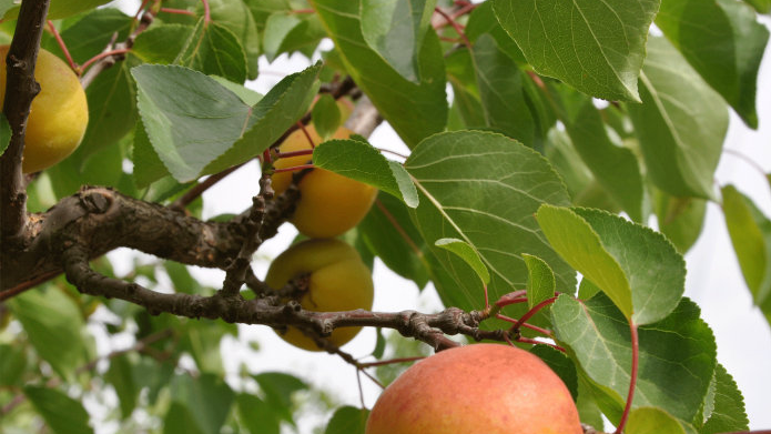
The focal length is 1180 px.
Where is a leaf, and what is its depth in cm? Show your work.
Pixel: (214, 118)
Opposite edges: (143, 122), (305, 109)
Size in the image = √((305 − 143)² + (122 − 109)²) = 163 px
Physical size ≈ 4.2 cm
Distance = focal length × physical size / size in the image = 1180 × 4.2 / 163 = 30.4 cm
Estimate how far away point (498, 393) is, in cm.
28.7
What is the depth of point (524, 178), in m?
0.358
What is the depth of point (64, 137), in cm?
36.0
